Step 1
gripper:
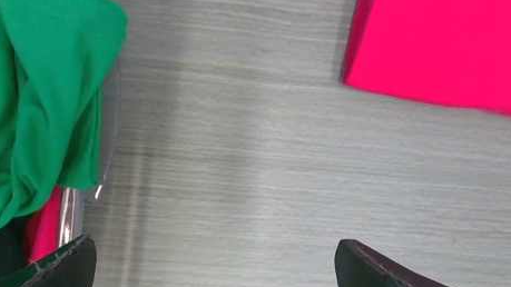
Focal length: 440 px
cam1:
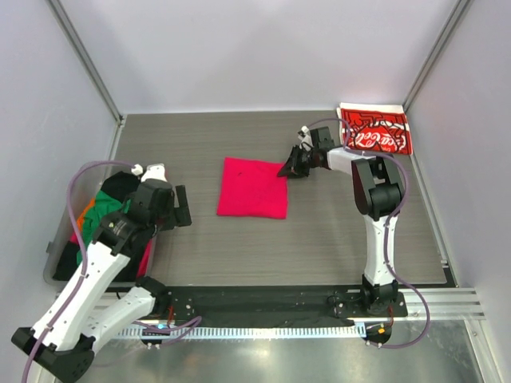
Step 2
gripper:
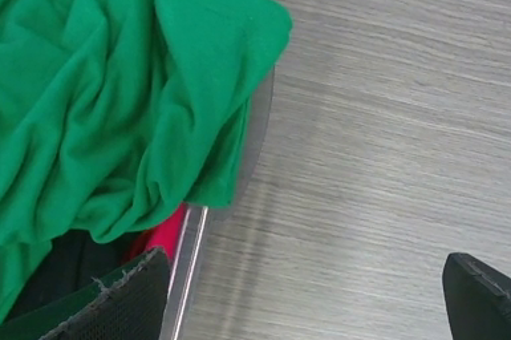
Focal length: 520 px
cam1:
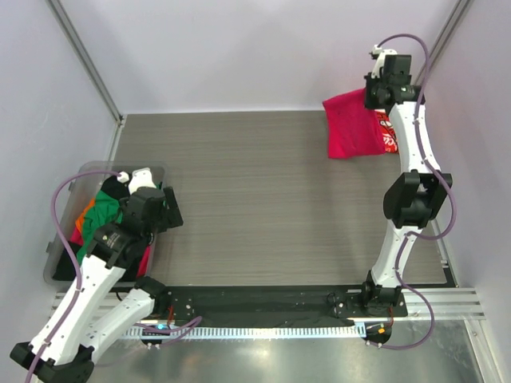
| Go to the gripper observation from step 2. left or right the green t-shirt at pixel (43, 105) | left |
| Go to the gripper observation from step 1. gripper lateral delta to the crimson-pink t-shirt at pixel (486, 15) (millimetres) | 196 to the right |
